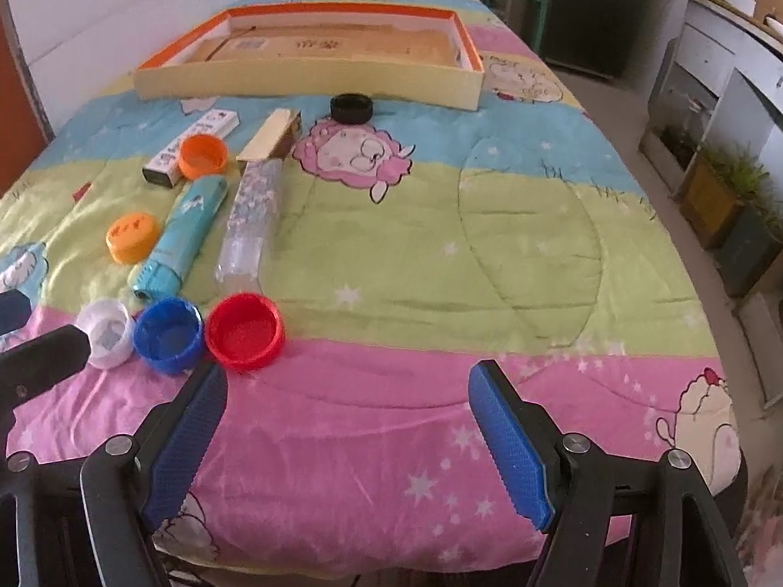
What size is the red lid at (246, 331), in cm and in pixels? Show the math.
True span ≈ 3.1 cm
Edges: (206, 345), (282, 319)
Span in pixels = sqrt((282 - 206)^2 + (345 - 319)^2) = 80 px
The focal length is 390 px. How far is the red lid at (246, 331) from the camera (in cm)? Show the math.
Distance from the camera = focal length * true span / span in pixels = 390 * 3.1 / 80 = 15.1 cm
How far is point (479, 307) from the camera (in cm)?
15.9
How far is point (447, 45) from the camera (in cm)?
36.9
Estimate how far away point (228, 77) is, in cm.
27.7
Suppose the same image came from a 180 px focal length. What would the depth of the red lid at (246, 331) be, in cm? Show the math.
Distance from the camera = focal length * true span / span in pixels = 180 * 3.1 / 80 = 7.0 cm
